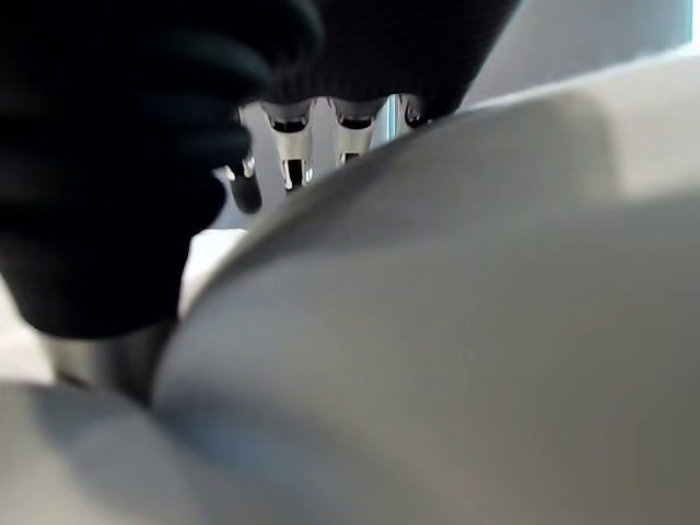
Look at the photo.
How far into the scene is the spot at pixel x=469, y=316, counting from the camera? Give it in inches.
approximately 2.5 in
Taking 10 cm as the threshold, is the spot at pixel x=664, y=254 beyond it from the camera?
no
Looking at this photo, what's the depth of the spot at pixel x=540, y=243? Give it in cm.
approximately 6.4 cm
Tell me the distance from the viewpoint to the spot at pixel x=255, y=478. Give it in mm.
approximately 64 mm
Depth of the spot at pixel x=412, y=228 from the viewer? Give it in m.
approximately 0.070 m
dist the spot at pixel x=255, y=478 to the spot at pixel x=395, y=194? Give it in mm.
approximately 63 mm
